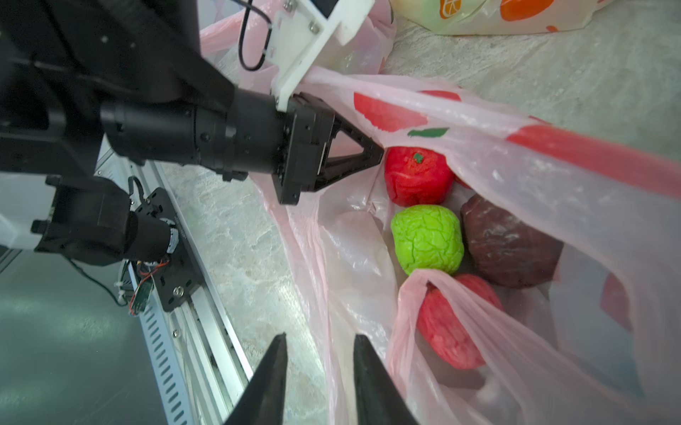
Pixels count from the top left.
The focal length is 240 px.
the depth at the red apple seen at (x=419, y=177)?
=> 0.217 meters
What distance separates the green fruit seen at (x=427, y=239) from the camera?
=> 0.198 meters
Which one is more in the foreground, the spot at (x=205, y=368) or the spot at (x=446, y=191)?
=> the spot at (x=446, y=191)
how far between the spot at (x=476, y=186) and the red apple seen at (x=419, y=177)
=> 0.095 meters
